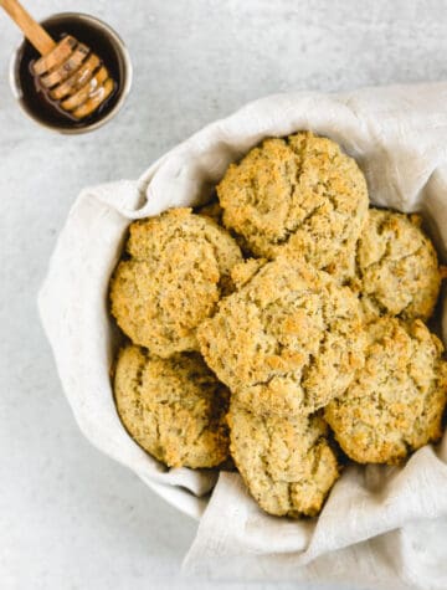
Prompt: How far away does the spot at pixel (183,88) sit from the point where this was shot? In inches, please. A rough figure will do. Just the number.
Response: 23

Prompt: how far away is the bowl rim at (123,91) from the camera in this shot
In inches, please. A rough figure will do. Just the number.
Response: 22

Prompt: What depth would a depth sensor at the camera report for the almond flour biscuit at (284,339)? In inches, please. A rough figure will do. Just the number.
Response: 19

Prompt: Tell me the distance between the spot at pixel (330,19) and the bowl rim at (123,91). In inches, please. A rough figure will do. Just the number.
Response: 4

